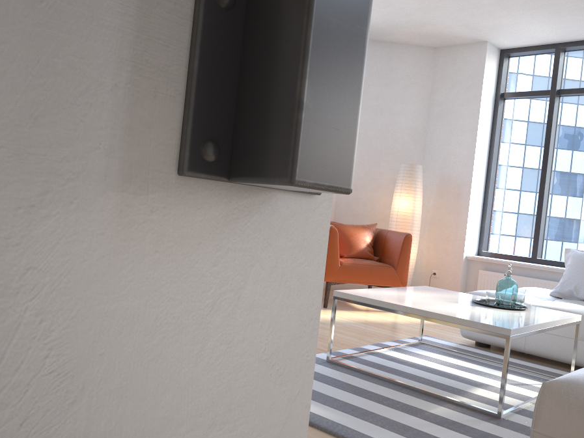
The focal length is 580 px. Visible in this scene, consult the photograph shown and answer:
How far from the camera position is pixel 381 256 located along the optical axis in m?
5.99

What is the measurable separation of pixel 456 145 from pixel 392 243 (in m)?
1.58

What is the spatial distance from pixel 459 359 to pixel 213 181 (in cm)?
387

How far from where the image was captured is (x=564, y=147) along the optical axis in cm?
622

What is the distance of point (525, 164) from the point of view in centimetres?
650

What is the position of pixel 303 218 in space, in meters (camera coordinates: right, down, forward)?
(0.01, 0.00, 0.40)

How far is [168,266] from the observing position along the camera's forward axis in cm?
32

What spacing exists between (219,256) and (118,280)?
67 mm

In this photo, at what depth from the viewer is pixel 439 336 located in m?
4.68

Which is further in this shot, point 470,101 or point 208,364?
point 470,101

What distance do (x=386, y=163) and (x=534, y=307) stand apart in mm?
3449

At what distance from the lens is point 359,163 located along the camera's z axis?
22.4ft

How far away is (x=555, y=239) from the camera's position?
6224 mm

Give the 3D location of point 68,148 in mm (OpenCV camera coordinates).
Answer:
(-105, -33, 273)

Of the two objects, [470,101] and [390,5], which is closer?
[390,5]

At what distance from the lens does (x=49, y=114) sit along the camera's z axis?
265 millimetres

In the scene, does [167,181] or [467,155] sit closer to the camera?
[167,181]

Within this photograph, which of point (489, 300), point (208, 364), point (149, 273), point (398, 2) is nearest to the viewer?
point (149, 273)

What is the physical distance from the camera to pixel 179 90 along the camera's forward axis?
0.31m

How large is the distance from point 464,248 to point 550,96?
1.89 metres

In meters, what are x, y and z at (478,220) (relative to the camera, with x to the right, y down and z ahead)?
(2.15, 0.02, 6.62)

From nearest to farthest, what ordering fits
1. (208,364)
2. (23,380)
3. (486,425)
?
(23,380)
(208,364)
(486,425)

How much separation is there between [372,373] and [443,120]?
13.9 ft
